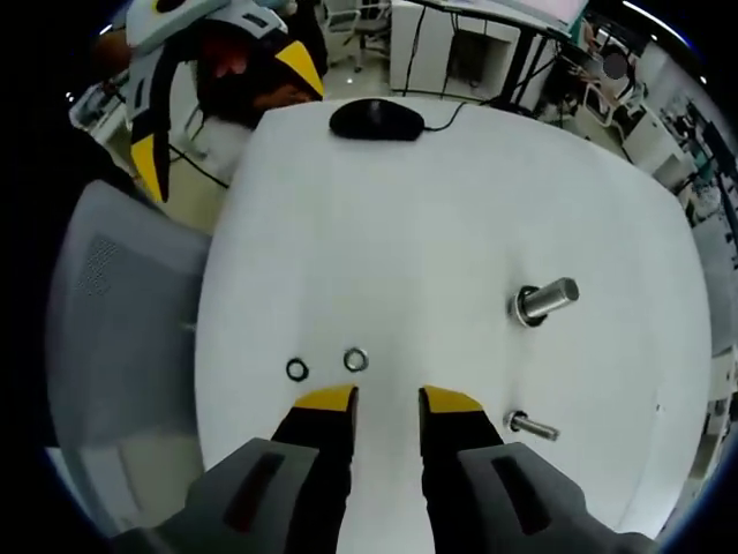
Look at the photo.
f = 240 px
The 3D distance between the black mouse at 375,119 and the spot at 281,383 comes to 27.2 centimetres.
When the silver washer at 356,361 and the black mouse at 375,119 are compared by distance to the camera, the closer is the silver washer.
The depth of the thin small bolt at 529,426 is 12.7 centimetres.
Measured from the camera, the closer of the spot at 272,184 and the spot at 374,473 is the spot at 374,473.
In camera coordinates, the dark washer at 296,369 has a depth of 17.3 centimetres.
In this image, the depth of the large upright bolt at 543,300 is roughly 14.1 centimetres.
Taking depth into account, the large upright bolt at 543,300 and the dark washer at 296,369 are 18.8 centimetres apart.
